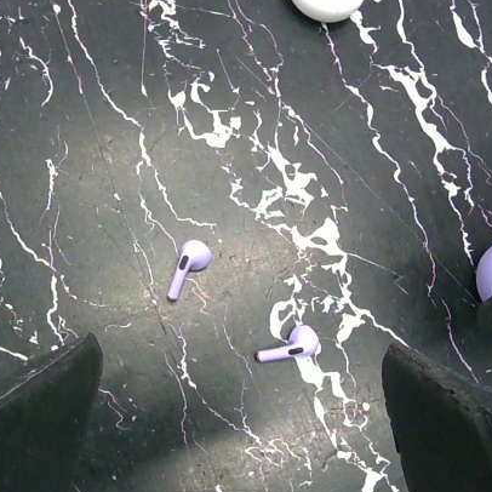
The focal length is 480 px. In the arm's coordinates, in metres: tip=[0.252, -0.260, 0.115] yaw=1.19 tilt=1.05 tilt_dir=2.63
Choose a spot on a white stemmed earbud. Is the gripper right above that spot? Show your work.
White stemmed earbud: at (195, 256)
Going straight down, the gripper lands at: (201, 357)
Gap right in the picture ~ -0.005 m
Gap up in the picture ~ 0.051 m
Picture right, in the arm's axes = (cos(yaw), sin(yaw)) = (cos(1.19), sin(1.19)) = (0.372, 0.928)
Picture up, in the arm's axes = (-sin(yaw), cos(yaw)) = (-0.928, 0.372)
Move = gap right * picture right + gap up * picture up = -0.005 * (0.372, 0.928) + 0.051 * (-0.928, 0.372) = (-0.049, 0.014) m
Target = tip + move = (0.252, -0.260) + (-0.049, 0.014) = (0.203, -0.246) m
Distance to move = sqrt((-0.049)**2 + 0.014**2) = 0.051 m
Lined up (within 0.02 m)? 0.051 >= 0.02, so no
